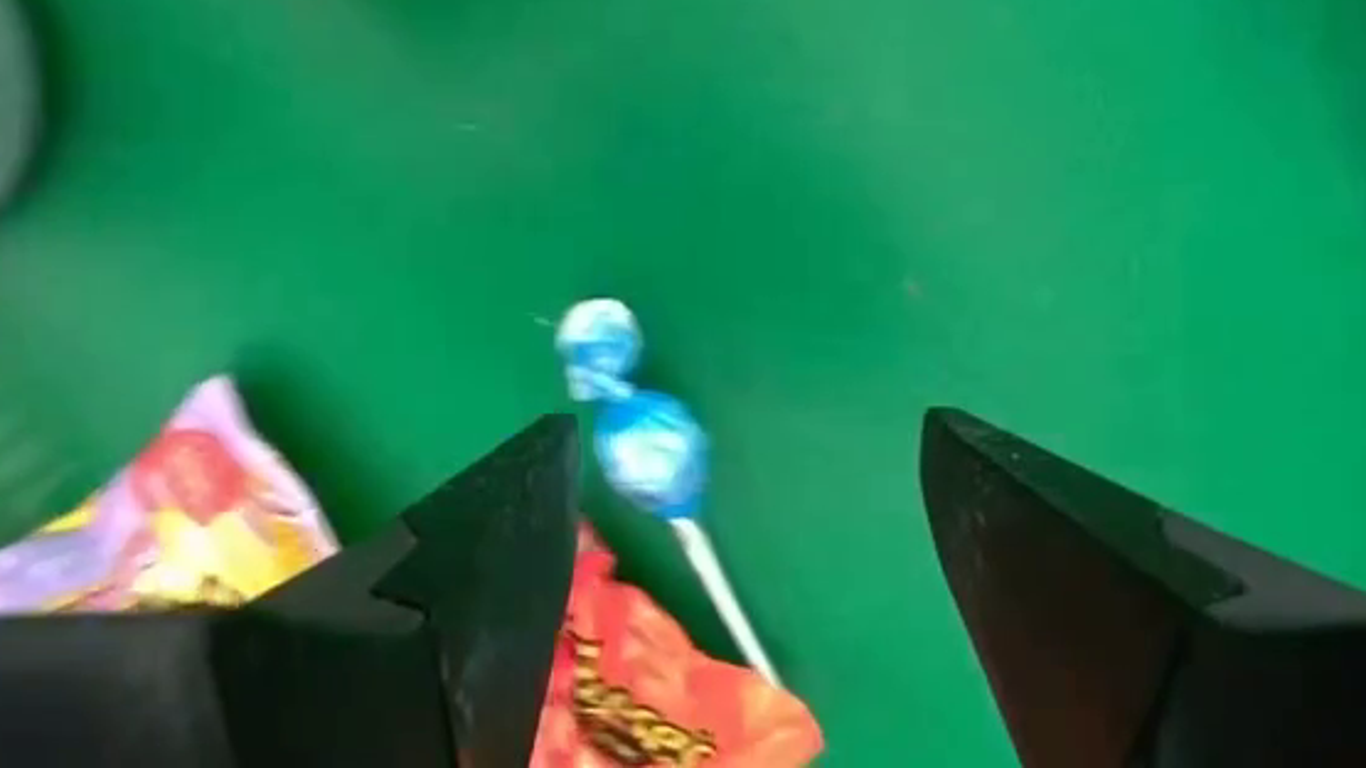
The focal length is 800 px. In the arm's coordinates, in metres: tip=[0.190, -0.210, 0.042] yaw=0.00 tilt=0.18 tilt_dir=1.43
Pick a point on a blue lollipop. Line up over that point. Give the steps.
Blue lollipop: pixel (643, 454)
Spot straight below the gripper: (717, 371)
Gap right in the picture ≈ -0.015 m
Gap up in the picture ≈ -0.012 m
Picture right, in the arm's axes = (cos(yaw), sin(yaw)) = (cos(0.00), sin(0.00)) = (1.000, 0.000)
Picture up, in the arm's axes = (-sin(yaw), cos(yaw)) = (0.000, 1.000)
Move = gap right × picture right + gap up × picture up = -0.015 × (1.000, 0.000) + (-0.012) × (0.000, 1.000) = (-0.015, -0.012) m
New position = tip + move = (0.190, -0.210) + (-0.015, -0.012) = (0.175, -0.222) m
Distance to move = √((-0.015)² + (-0.012)²) = 0.019 m
Lined up before moving (within 0.02 m)? 0.019 < 0.02, so yes
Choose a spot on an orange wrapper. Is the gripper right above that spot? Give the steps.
Orange wrapper: pixel (648, 683)
Spot straight below the gripper: (717, 371)
Gap right in the picture ≈ -0.014 m
Gap up in the picture ≈ -0.058 m
Picture right, in the arm's axes = (cos(yaw), sin(yaw)) = (cos(0.00), sin(0.00)) = (1.000, 0.000)
Picture up, in the arm's axes = (-sin(yaw), cos(yaw)) = (0.000, 1.000)
Move = gap right × picture right + gap up × picture up = -0.014 × (1.000, 0.000) + (-0.058) × (0.000, 1.000) = (-0.014, -0.058) m
New position = tip + move = (0.190, -0.210) + (-0.014, -0.058) = (0.176, -0.268) m
Distance to move = √((-0.014)² + (-0.058)²) = 0.060 m
Lined up (within 0.02 m)? 0.060 ≥ 0.02, so no
